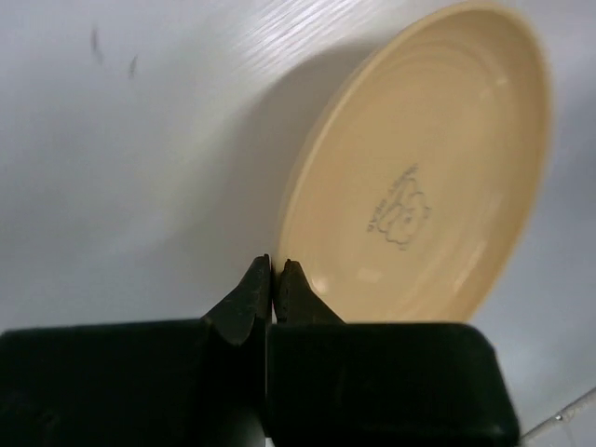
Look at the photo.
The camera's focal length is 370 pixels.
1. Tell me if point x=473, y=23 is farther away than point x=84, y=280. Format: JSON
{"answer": false}
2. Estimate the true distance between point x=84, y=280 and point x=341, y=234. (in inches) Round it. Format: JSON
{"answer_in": 6}
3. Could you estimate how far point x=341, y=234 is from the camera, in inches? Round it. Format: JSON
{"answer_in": 8}
